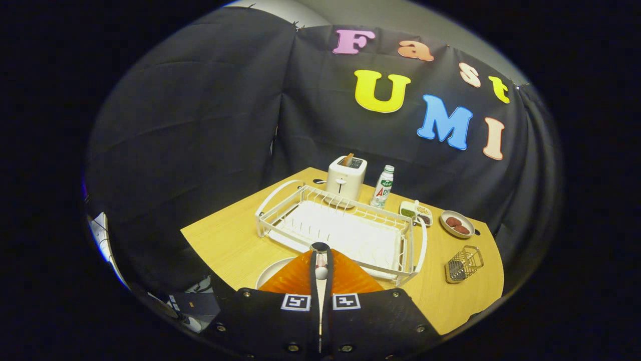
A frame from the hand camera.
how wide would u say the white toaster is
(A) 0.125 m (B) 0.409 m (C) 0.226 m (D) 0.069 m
(A) 0.125 m

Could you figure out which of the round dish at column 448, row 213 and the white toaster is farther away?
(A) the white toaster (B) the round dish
(B) the round dish

